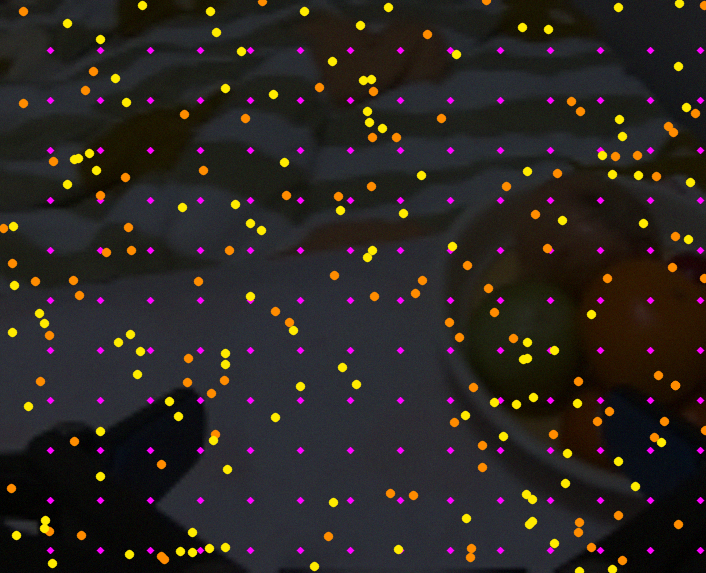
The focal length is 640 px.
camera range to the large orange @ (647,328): 21.8cm.
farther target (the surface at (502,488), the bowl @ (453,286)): The bowl @ (453,286).
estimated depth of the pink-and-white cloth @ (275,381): 28.7cm.
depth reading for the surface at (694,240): 32.9cm.
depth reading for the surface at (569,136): 74.4cm.
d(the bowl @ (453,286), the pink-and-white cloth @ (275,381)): 9.3cm.
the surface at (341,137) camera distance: 76.3cm.
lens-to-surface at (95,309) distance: 31.5cm.
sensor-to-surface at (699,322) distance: 22.0cm.
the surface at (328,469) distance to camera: 25.7cm.
